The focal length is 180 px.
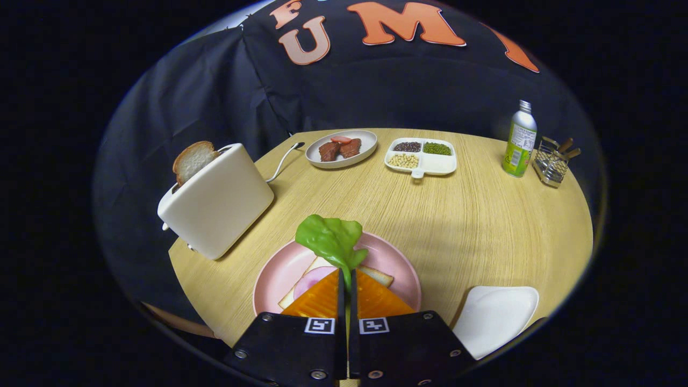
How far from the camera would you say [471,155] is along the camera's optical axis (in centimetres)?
33.5

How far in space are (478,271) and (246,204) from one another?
1.296 ft

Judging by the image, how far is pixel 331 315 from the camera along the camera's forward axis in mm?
75

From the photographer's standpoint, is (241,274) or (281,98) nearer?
(241,274)

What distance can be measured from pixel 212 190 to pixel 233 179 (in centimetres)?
4.7

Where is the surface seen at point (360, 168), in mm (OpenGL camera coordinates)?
(27, 82, -390)

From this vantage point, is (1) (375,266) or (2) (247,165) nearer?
(1) (375,266)

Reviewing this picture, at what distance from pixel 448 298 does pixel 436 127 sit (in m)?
0.62

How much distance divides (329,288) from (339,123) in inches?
33.92

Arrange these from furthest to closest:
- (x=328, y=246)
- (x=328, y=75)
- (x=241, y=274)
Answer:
(x=328, y=75) → (x=241, y=274) → (x=328, y=246)

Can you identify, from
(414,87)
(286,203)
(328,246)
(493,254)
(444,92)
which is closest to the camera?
(328,246)

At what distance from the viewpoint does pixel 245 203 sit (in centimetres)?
29.4

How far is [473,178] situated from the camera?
28.1cm

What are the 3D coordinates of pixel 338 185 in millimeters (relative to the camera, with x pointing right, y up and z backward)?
(-21, 36, -362)

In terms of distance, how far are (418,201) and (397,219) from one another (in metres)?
0.06

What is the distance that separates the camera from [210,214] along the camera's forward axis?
23.2 cm

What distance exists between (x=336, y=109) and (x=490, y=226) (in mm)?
806

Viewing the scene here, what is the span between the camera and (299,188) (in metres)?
0.39

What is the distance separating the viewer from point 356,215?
0.29 meters

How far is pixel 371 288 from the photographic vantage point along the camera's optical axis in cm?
10.9

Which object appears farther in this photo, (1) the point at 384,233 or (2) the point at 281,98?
(2) the point at 281,98

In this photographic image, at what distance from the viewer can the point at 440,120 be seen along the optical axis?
1.668 feet

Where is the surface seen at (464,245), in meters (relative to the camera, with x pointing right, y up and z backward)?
(0.157, -0.071, -0.196)
